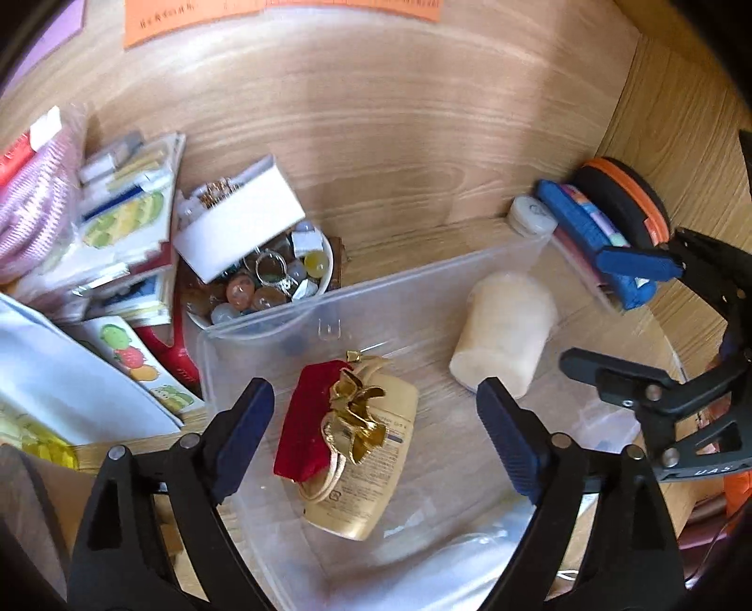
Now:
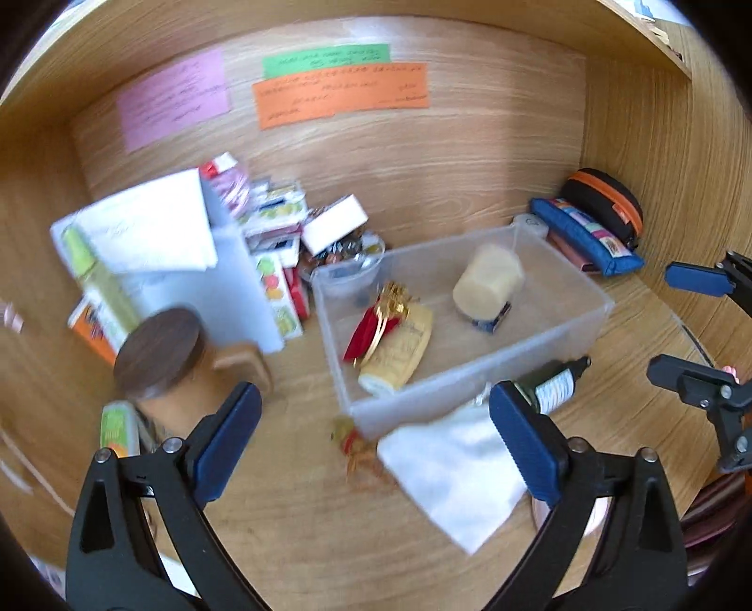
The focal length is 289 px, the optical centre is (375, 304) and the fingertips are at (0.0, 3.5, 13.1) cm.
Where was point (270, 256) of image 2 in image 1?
[115, 321]
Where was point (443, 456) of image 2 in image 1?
out of view
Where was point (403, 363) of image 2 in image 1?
[375, 498]
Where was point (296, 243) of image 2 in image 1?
[164, 281]
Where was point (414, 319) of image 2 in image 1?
[386, 414]
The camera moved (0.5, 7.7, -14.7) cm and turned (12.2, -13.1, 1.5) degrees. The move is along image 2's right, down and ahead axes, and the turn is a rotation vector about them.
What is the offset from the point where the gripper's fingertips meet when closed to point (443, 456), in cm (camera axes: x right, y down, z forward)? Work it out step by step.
In image 1: out of view, so can't triangulate
Estimated depth ≈ 16.8 cm
Right of the camera ≈ 4.5 cm
Down from the camera ≈ 10.0 cm
From the fingertips = (right, down, depth) − fingertips = (4.5, 10.0, 16.8) − (0.0, 3.5, 13.1) = (4.5, 6.5, 3.7) cm
Is that point where the fingertips would close? no
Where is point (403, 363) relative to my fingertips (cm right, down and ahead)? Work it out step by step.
In image 1: (375, 498)
Lens distortion: too large to triangulate
Estimated depth ≈ 24.7 cm
Right of the camera = (x − centre x) × depth / focal length = (403 − 375) × 24.7 / 289 = 2.4 cm
Down from the camera = (y − centre y) × depth / focal length = (363 − 304) × 24.7 / 289 = 5.0 cm
From the fingertips = (right, down, depth) − fingertips = (2.4, 5.0, 24.7) − (0.0, 3.5, 13.1) = (2.4, 1.5, 11.6) cm
Is that point where the fingertips would close? no
